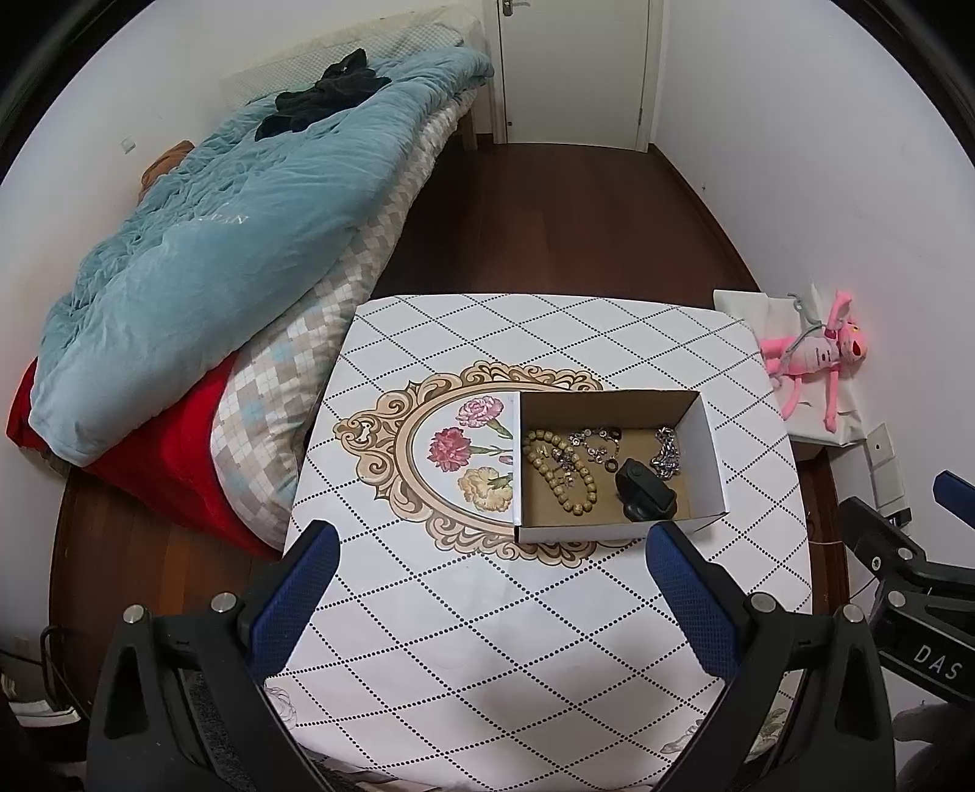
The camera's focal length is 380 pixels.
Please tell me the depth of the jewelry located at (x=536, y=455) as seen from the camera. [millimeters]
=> 368 millimeters
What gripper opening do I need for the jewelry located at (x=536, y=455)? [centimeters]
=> 4.1 centimeters
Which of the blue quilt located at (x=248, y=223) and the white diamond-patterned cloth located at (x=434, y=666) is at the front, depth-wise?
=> the white diamond-patterned cloth
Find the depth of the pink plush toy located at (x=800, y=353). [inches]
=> 25.6 inches
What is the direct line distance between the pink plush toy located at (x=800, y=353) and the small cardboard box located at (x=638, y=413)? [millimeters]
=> 674 millimeters
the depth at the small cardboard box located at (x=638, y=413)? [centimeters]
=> 35.0 centimeters
